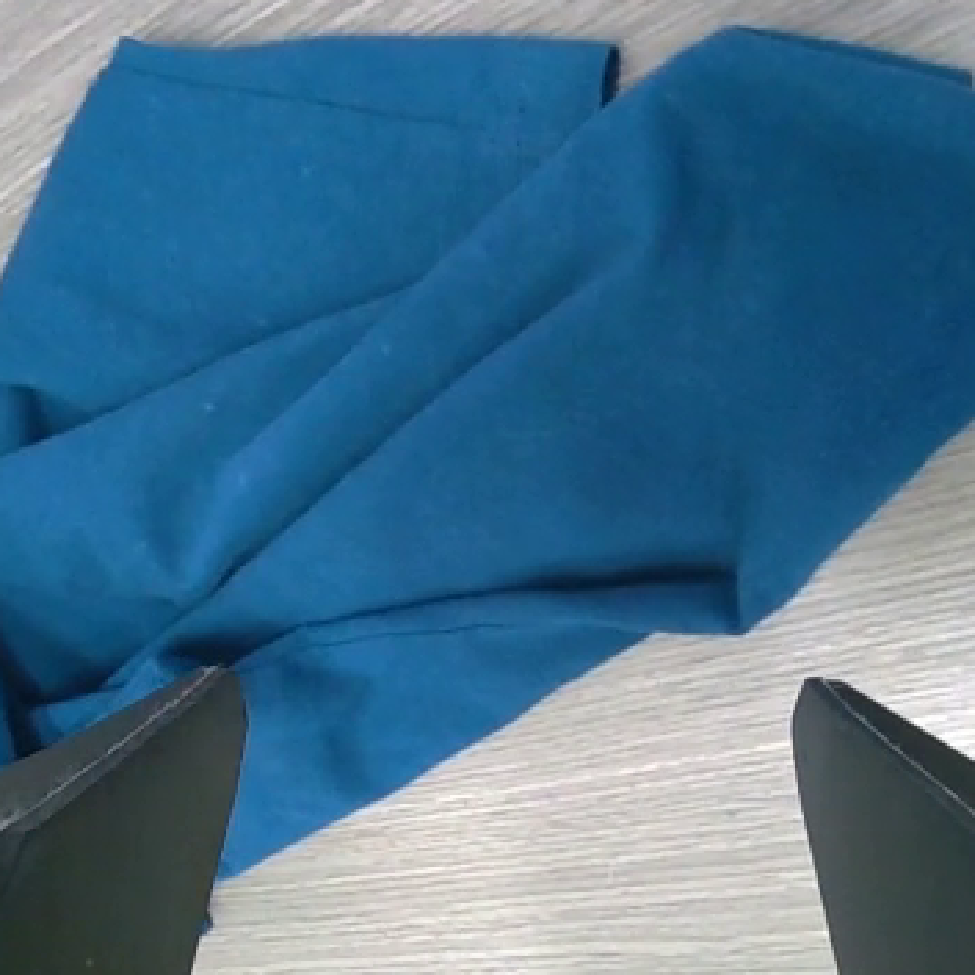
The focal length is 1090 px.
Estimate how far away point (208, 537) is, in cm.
26.9
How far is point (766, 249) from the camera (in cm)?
20.4
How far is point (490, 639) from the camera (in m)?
0.26
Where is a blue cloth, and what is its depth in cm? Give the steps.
Pixel: (407, 379)
Edge pixels: (459, 39), (472, 740)
Apparent size = √((472 − 459)² + (740 − 39)²) = 701 px
True size ≈ 16.5 cm
Distance = focal length × true size / apparent size = 1090 × 16.5 / 701 = 25.7 cm
